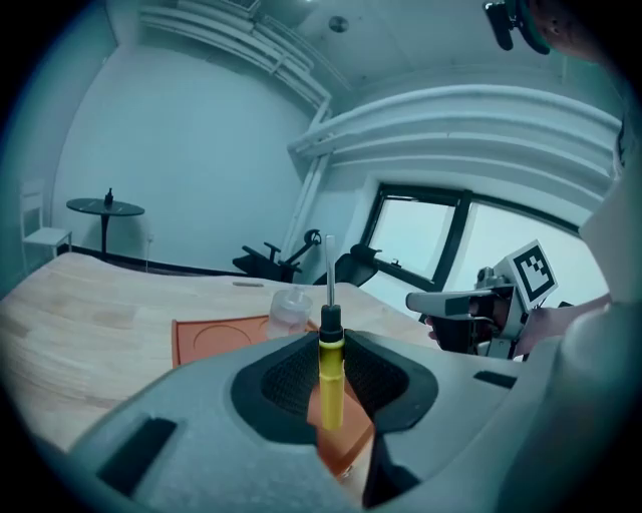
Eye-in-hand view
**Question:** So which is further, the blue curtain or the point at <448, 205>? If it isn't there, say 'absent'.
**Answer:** absent

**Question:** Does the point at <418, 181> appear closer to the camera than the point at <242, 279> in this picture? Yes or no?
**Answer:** no

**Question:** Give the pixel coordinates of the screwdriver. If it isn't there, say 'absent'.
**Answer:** <331, 372>

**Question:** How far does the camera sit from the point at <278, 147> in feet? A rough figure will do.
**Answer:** 6 feet.

